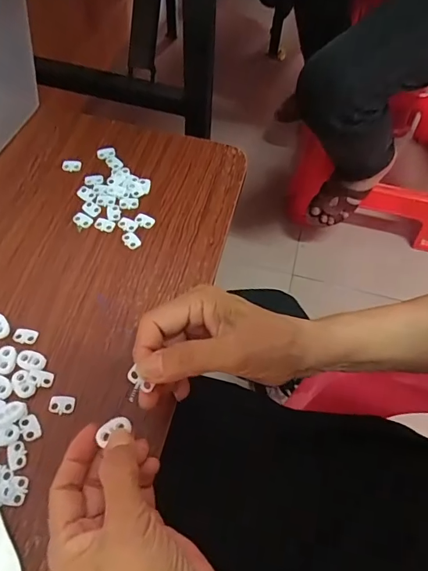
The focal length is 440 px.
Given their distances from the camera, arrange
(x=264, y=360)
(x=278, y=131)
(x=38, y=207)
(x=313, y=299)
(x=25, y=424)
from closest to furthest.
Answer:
1. (x=264, y=360)
2. (x=25, y=424)
3. (x=38, y=207)
4. (x=313, y=299)
5. (x=278, y=131)

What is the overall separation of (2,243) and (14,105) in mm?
178

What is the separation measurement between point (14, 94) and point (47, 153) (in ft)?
0.274

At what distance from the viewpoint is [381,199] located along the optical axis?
0.974m

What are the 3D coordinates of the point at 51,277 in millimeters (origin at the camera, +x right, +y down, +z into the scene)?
(-144, -7, 393)

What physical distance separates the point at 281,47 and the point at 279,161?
424 mm

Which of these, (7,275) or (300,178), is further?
(300,178)

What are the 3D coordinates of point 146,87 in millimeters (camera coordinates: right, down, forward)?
(-86, -251, 561)

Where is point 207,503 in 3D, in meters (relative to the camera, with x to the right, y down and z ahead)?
(-0.005, 0.169, 0.345)

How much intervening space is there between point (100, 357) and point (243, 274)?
25.90 inches

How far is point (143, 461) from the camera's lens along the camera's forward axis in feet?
0.928

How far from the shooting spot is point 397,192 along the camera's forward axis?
37.78 inches

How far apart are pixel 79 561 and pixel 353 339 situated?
21.9 cm

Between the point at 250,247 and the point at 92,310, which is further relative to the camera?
the point at 250,247

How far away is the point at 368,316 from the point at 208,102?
371mm

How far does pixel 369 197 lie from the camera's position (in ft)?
3.189

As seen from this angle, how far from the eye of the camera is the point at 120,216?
0.429 meters

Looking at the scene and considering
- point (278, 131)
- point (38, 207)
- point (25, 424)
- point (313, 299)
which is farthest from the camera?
point (278, 131)

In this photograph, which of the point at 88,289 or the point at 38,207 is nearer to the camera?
the point at 88,289

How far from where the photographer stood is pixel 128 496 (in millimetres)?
237

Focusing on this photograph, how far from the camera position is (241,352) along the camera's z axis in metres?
0.278

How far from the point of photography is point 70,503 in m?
0.266

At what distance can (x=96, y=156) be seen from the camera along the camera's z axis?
1.535 feet
